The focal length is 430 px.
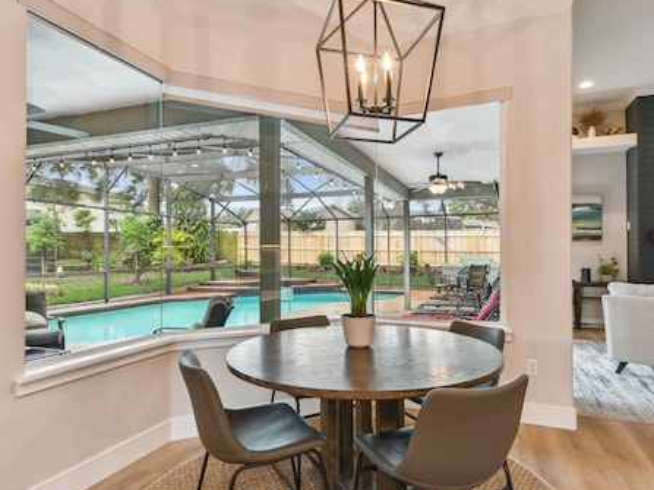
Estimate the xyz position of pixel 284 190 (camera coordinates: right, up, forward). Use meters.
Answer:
(-0.34, 0.44, 3.59)

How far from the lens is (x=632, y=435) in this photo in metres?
2.80

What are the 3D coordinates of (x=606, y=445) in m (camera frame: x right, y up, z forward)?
(1.83, -1.31, 2.66)

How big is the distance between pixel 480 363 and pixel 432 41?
9.32ft

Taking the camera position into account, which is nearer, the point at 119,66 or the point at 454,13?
the point at 119,66

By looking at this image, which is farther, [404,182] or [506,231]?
[404,182]

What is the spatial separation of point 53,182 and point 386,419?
2.35m

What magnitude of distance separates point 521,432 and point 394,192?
7.94 ft

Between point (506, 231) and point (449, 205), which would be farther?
point (449, 205)

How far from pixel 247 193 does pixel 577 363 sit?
4.05 meters

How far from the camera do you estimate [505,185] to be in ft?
10.5

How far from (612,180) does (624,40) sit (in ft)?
9.20

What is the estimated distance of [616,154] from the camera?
22.0 feet

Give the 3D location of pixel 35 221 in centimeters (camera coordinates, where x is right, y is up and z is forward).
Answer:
(-156, 12, 240)

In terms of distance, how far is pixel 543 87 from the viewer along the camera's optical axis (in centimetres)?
309

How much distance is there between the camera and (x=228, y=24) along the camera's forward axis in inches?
121

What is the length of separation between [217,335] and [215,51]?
197 centimetres

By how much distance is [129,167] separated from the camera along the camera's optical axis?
3.18 metres

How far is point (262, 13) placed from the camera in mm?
3228

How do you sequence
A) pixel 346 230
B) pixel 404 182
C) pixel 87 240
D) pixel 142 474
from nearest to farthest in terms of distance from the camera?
pixel 142 474 < pixel 87 240 < pixel 346 230 < pixel 404 182

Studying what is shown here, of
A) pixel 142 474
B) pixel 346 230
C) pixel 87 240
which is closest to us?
pixel 142 474

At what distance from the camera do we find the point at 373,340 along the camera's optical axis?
2272 mm

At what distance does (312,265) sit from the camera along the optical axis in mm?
3674
